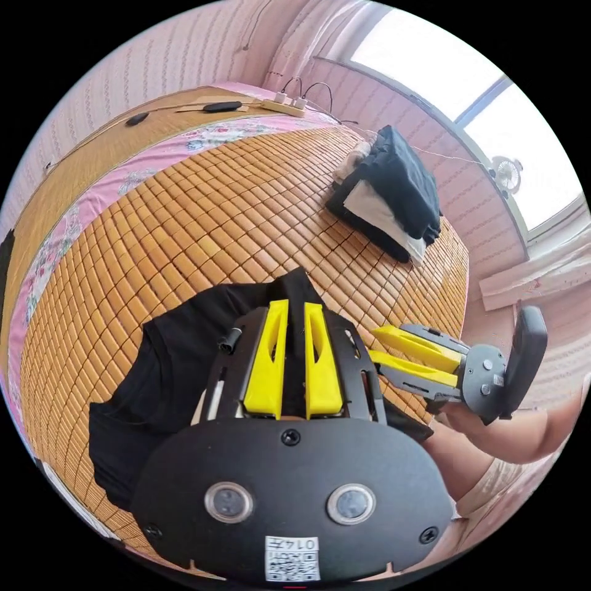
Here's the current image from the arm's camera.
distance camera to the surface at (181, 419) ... 6.9 inches
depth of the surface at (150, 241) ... 8.7 inches
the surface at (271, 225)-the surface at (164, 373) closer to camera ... The surface at (164, 373)
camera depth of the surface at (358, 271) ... 12.9 inches
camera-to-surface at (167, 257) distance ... 8.9 inches
